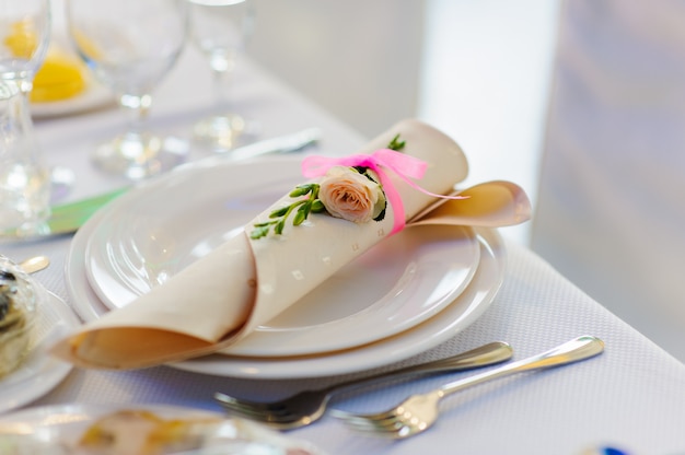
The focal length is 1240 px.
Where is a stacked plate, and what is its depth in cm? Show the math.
Pixel: (318, 323)
Opposite edges: (76, 237), (486, 306)
Span in the image = √((486 - 76)² + (306 - 237)²) = 416 px
Actual span ≈ 25.6 cm
Distance from the camera = focal length × actual span / span in the image = 1240 × 25.6 / 416 = 76.3 cm
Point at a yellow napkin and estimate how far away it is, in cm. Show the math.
Pixel: (259, 271)
Opposite edges: (85, 366), (463, 160)
Span in the image = √((463 - 85)² + (366 - 160)²) = 430 px
Actual span ≈ 24.2 cm
Distance from the camera = focal length × actual span / span in the image = 1240 × 24.2 / 430 = 69.8 cm
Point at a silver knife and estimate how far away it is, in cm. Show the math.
Pixel: (92, 205)
Opposite edges: (37, 235), (320, 130)
Span in the image = √((320 - 37)² + (235 - 130)²) = 302 px
Actual span ≈ 21.8 cm
Distance from the camera = focal length × actual span / span in the image = 1240 × 21.8 / 302 = 89.5 cm
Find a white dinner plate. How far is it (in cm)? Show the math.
Pixel: (328, 361)
Opposite edges: (85, 318), (489, 305)
Span in the image = √((489 - 85)² + (318 - 305)²) = 404 px
Actual span ≈ 22.7 cm
Distance from the camera = focal length × actual span / span in the image = 1240 × 22.7 / 404 = 69.7 cm
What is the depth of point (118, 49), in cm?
101.2
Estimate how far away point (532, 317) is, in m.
0.761
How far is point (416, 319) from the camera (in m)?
0.701
